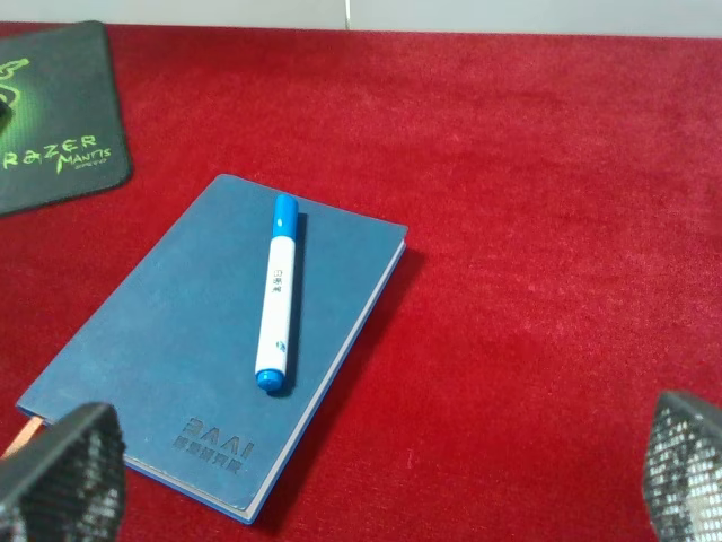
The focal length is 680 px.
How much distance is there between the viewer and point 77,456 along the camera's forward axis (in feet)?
0.33

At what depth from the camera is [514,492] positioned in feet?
1.19

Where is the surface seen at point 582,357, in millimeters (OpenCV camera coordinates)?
(136, 50, 415)

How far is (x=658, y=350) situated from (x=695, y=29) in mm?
357

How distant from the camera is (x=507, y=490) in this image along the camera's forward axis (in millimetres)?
364

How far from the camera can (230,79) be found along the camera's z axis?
60.7cm

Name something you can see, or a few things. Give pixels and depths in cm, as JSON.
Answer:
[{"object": "notebook", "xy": [182, 340], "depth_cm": 41.1}]

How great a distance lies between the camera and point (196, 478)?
35.4 centimetres

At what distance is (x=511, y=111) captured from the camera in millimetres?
568

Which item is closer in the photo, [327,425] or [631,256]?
[327,425]

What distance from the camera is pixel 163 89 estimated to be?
0.60m

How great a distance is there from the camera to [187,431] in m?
0.37

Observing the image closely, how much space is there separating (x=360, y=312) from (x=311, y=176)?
14.9cm

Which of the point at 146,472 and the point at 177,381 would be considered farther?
the point at 177,381

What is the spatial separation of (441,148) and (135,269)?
0.823ft

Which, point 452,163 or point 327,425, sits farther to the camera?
point 452,163

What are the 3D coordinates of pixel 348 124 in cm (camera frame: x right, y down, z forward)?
(-0.9, -12.5, 56.4)

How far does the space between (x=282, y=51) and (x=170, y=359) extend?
1.140 feet
